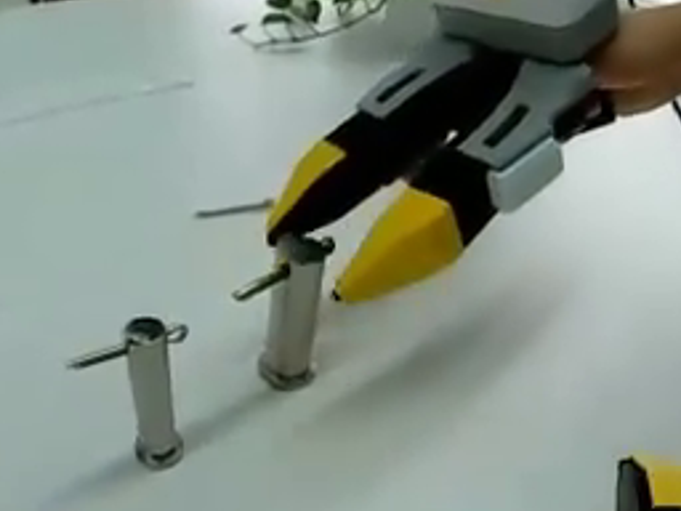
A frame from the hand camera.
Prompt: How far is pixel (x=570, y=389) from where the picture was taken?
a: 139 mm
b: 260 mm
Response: b: 260 mm

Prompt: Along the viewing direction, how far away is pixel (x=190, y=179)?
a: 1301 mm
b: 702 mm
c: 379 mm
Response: c: 379 mm

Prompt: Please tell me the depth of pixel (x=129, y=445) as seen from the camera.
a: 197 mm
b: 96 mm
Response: a: 197 mm

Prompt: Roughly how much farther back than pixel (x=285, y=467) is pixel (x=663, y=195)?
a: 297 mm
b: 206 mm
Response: a: 297 mm

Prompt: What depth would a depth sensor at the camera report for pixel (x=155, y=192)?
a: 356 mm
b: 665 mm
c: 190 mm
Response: a: 356 mm

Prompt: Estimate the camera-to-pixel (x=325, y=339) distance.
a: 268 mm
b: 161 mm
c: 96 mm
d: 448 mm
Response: a: 268 mm

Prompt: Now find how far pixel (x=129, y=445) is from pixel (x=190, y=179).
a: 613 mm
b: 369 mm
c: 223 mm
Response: c: 223 mm

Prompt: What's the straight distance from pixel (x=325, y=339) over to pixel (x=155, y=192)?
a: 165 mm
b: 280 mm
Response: a: 165 mm

